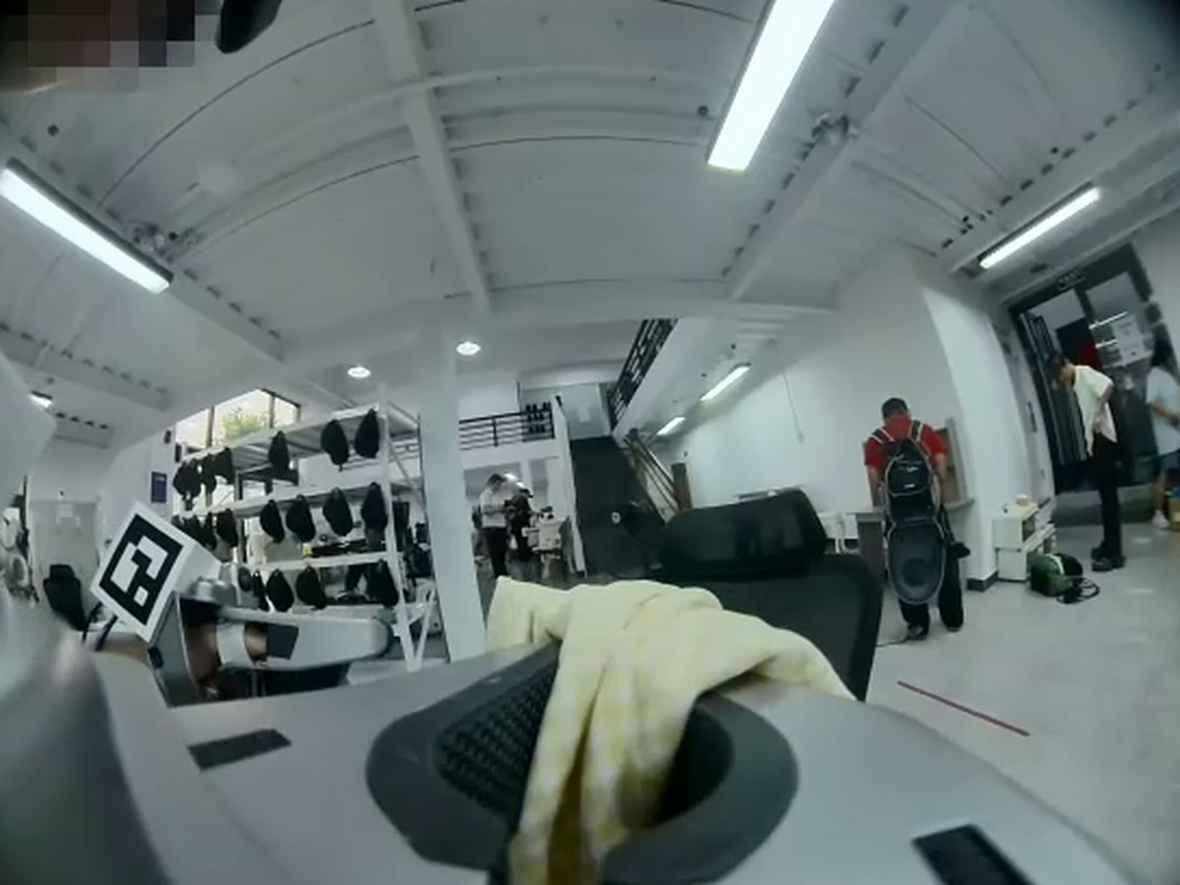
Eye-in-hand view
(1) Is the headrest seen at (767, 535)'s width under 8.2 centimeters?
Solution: no
